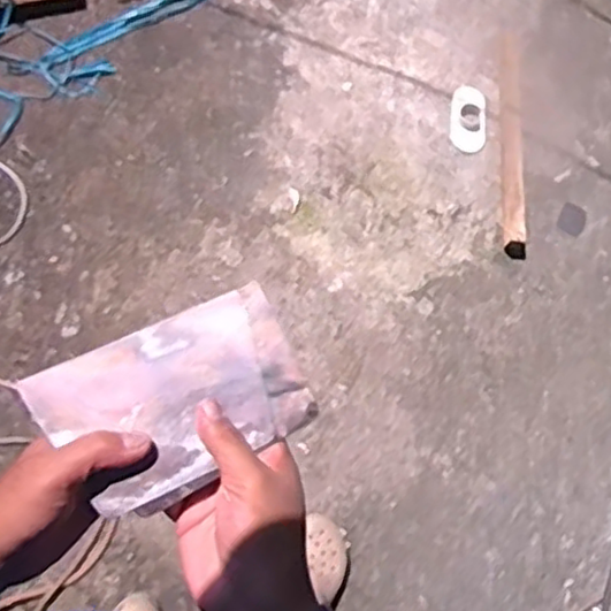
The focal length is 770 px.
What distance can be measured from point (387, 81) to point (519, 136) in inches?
13.77

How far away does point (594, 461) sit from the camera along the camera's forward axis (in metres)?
1.63

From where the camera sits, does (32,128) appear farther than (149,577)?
Yes

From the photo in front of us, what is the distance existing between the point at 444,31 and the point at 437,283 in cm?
70.2

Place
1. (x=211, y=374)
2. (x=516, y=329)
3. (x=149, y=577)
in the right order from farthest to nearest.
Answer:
(x=516, y=329) > (x=149, y=577) > (x=211, y=374)

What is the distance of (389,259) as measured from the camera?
1722mm

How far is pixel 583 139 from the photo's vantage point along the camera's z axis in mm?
1796

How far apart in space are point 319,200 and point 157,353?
129.6 cm

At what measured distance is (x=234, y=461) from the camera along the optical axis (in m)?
0.46

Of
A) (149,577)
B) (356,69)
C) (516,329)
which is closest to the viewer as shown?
(149,577)

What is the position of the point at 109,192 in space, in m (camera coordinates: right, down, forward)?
(-0.443, -0.256, 1.763)

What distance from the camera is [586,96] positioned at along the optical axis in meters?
1.80

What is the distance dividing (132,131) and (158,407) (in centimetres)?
145.5

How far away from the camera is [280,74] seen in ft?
6.21

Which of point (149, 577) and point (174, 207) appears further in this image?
point (174, 207)

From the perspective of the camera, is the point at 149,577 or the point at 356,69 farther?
the point at 356,69

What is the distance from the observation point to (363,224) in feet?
5.71

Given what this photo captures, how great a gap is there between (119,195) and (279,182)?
1.189 feet

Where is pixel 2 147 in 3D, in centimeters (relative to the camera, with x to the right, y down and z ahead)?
(-69.4, -36.3, 179.5)

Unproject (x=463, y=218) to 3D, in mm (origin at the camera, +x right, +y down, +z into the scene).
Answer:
(364, -202, 1763)

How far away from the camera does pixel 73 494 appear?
1.496ft

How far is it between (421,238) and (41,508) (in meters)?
1.39

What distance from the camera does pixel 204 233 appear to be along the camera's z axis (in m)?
1.73
